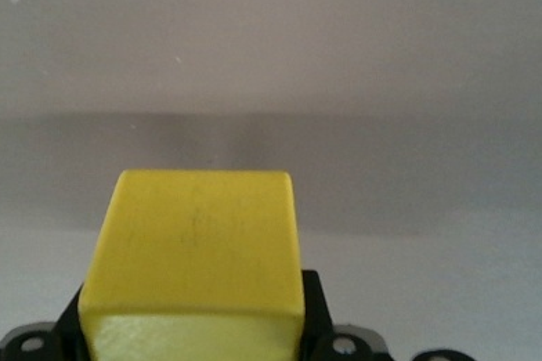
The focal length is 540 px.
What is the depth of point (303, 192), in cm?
21.8
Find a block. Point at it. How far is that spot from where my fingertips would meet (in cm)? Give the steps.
Where the fingertips would meet: pixel (207, 299), depth ≈ 16.4 cm
Block: pixel (191, 299), depth ≈ 11.7 cm
Ahead = object depth - fingertip depth = 11.7 - 16.4 = -4.7 cm
Right of the fingertips ≈ 0.0 cm
Down from the fingertips ≈ -1.7 cm
Distance = sqrt(ahead^2 + right^2 + down^2) = sqrt((-4.7)^2 + 0.0^2 + (-1.7)^2) = 5.0 cm
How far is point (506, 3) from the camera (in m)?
0.172
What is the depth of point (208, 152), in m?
0.210
